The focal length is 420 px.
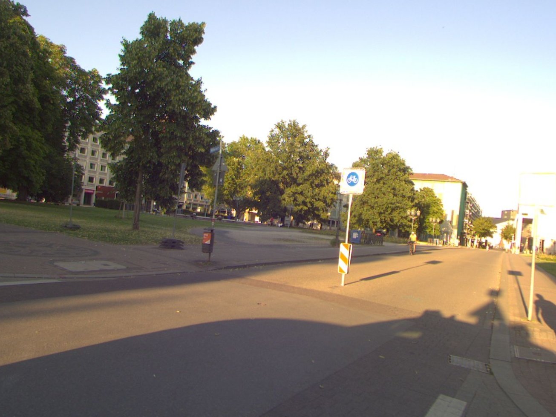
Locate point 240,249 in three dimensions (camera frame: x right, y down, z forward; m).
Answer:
(-1.74, 1.82, 19.15)

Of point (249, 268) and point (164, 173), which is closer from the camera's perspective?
point (249, 268)

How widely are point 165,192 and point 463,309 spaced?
12857 mm

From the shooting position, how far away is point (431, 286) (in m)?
13.8

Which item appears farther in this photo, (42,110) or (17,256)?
(42,110)

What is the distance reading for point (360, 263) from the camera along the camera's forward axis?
2018 cm

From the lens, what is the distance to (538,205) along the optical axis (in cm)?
908

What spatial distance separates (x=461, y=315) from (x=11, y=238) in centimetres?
1295

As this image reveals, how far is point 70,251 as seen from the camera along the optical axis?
11644mm

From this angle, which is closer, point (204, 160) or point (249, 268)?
point (249, 268)

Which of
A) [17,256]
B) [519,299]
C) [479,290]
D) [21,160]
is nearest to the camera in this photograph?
[17,256]

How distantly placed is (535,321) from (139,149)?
48.8 feet

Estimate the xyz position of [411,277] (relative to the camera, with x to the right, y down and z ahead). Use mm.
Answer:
(4941, 2465, 15714)

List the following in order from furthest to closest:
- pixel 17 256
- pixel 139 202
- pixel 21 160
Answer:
pixel 21 160 > pixel 139 202 > pixel 17 256

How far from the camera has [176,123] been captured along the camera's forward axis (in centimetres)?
1901

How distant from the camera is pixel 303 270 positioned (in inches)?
570

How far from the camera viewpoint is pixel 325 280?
480 inches

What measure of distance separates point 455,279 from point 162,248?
1147 centimetres

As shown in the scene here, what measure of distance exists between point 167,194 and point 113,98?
4.33 meters

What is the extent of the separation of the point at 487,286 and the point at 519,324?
26.3 ft

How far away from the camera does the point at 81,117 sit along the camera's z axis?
47.3 m

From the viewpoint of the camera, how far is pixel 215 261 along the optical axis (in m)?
13.5

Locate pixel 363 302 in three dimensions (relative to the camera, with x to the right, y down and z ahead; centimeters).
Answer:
(188, 200, 932)
